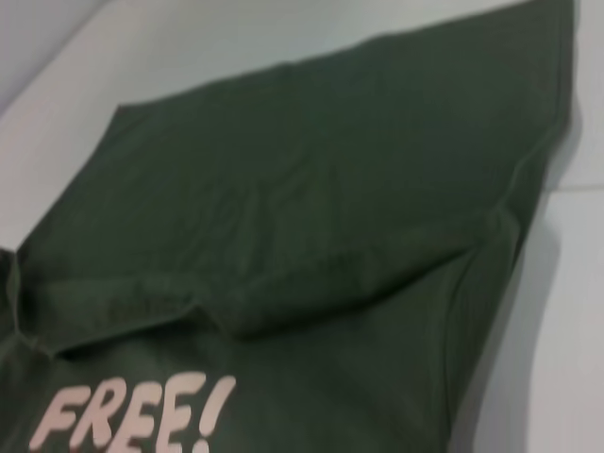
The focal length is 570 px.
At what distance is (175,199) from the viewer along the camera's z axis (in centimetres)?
53.4

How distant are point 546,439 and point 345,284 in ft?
0.41

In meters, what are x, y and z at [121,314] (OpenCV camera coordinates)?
(-0.142, 0.066, 0.439)

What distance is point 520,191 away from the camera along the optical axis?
34.8 centimetres

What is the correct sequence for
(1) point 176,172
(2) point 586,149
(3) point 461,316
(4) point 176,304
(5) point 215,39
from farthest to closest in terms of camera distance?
(5) point 215,39 > (1) point 176,172 > (4) point 176,304 > (2) point 586,149 > (3) point 461,316

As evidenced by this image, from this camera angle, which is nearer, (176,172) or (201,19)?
(176,172)

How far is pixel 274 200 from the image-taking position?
18.43 inches

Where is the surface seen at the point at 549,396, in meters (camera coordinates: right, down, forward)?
(0.114, 0.079, 0.272)

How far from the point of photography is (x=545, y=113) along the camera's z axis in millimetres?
402

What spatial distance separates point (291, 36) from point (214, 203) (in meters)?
0.27

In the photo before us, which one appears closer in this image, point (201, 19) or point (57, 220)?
point (57, 220)

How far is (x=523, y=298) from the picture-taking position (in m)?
0.31

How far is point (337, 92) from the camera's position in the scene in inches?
21.32

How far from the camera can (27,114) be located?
0.88 meters

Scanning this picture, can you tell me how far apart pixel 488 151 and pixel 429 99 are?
3.65 inches

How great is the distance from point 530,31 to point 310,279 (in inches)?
11.91

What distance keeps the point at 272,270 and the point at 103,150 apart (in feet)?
1.18

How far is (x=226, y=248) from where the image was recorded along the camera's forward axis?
452 millimetres

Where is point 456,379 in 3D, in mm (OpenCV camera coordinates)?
(72, 73, 279)

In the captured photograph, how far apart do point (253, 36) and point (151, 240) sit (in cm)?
33.7

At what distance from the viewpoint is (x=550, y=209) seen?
0.35 metres

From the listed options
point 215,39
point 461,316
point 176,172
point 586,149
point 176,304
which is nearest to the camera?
point 461,316

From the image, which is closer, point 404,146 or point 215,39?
point 404,146
